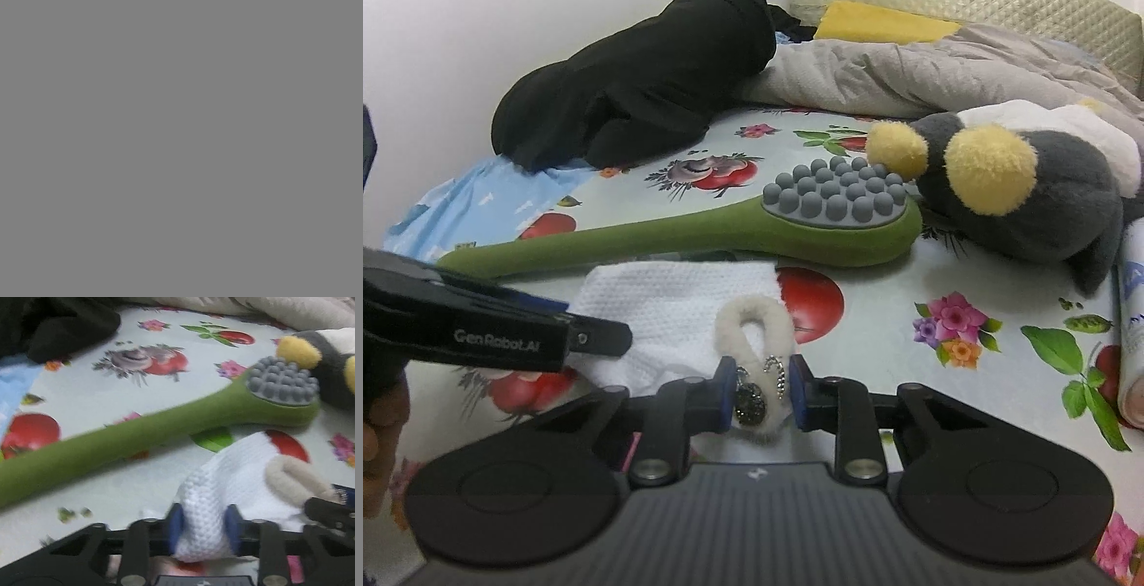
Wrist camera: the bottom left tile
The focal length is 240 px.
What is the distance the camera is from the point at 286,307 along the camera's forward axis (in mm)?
434

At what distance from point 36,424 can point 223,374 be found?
0.230 meters

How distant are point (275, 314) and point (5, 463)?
1.808 ft

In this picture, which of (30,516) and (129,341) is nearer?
(30,516)

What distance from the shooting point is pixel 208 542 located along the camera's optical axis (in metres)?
0.127

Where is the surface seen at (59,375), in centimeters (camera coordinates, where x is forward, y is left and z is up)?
(26.5, 14.8, 8.2)

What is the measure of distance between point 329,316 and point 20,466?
0.637m

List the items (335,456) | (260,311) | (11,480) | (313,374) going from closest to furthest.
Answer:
1. (11,480)
2. (335,456)
3. (313,374)
4. (260,311)

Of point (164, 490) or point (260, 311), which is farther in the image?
point (260, 311)

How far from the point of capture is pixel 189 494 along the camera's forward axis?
144 mm

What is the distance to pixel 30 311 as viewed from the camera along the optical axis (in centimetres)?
24.7

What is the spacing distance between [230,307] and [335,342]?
275 millimetres

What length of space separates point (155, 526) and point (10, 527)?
0.411 feet

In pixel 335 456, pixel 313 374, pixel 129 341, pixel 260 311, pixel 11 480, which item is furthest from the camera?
pixel 260 311

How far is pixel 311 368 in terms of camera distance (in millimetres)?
262

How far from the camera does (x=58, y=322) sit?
0.258m

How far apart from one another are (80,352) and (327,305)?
0.569 metres

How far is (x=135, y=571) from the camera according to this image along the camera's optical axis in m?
0.065

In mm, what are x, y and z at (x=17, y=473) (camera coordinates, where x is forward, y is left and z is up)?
(148, 120, -21)

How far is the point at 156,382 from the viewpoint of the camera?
273mm

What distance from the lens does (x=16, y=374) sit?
0.254m

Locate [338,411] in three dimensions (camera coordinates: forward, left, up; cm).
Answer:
(29.7, -23.6, 4.8)

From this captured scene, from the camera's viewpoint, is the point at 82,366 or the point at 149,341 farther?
the point at 149,341
